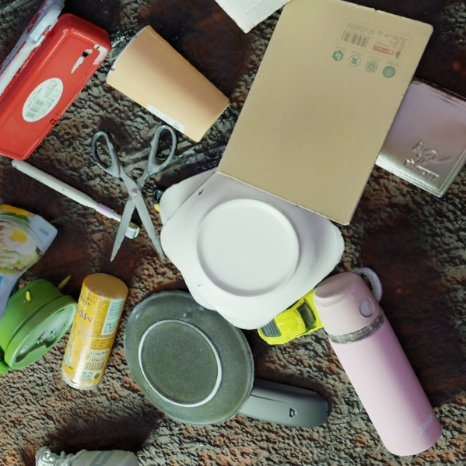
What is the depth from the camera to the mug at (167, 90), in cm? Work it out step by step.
Edges: (122, 49), (215, 122)
Actual size parallel to the image plane ~ 12.9 cm
Apparent size = sqrt((215 - 122)**2 + (122 - 49)**2) = 118 px
Focal length ~ 710 px
Distance = focal length * actual size / apparent size = 710 * 12.9 / 118 = 77.6 cm
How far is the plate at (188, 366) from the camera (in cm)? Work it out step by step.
Edges: (188, 293), (189, 424)
Actual size parallel to the image plane ~ 16.2 cm
Apparent size = sqrt((189 - 188)**2 + (424 - 293)**2) = 131 px
Distance = focal length * actual size / apparent size = 710 * 16.2 / 131 = 87.8 cm
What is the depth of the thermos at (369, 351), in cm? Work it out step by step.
Edges: (337, 273), (413, 455)
Actual size parallel to the image plane ~ 21.3 cm
Apparent size = sqrt((413 - 337)**2 + (455 - 273)**2) = 197 px
Distance = focal length * actual size / apparent size = 710 * 21.3 / 197 = 76.8 cm
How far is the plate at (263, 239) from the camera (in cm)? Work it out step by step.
Edges: (162, 195), (332, 271)
Actual size parallel to the image plane ~ 20.0 cm
Apparent size = sqrt((332 - 162)**2 + (271 - 195)**2) = 186 px
Distance = focal length * actual size / apparent size = 710 * 20.0 / 186 = 76.3 cm
